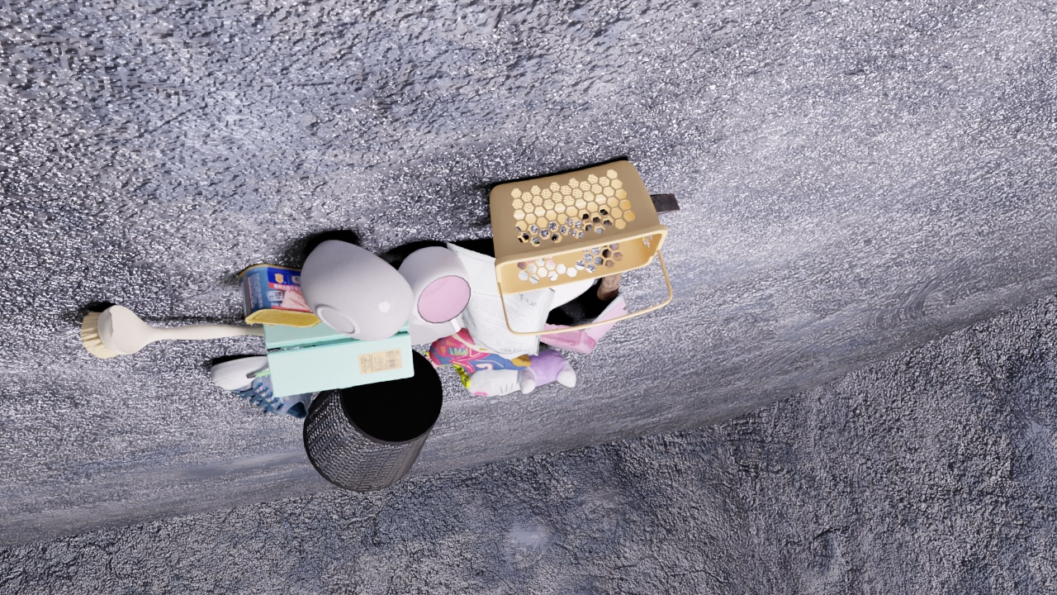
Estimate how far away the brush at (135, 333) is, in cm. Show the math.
Opposite edges: (87, 351), (260, 327)
Real span parallel to the image plane ≈ 22.4 cm
Span in the image = √((260 − 87)² + (351 − 327)²) = 175 px
Focal length ≈ 760 px
Distance from the camera = focal length × real span ÷ span in the image = 760 × 22.4 ÷ 175 = 97.3 cm
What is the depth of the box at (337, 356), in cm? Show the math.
Opposite edges: (268, 362), (411, 344)
Real span parallel to the image plane ≈ 19.0 cm
Span in the image = √((411 − 268)² + (362 − 344)²) = 144 px
Distance from the camera = focal length × real span ÷ span in the image = 760 × 19.0 ÷ 144 = 100.3 cm
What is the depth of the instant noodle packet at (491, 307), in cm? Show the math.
Opposite edges: (447, 247), (554, 294)
Real span parallel to the image plane ≈ 16.2 cm
Span in the image = √((554 − 447)² + (294 − 247)²) = 117 px
Distance from the camera = focal length × real span ÷ span in the image = 760 × 16.2 ÷ 117 = 105.2 cm
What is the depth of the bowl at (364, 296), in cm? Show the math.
Opposite edges: (306, 259), (404, 325)
Real span parallel to the image plane ≈ 13.6 cm
Span in the image = √((404 − 306)² + (325 − 259)²) = 118 px
Distance from the camera = focal length × real span ÷ span in the image = 760 × 13.6 ÷ 118 = 87.6 cm
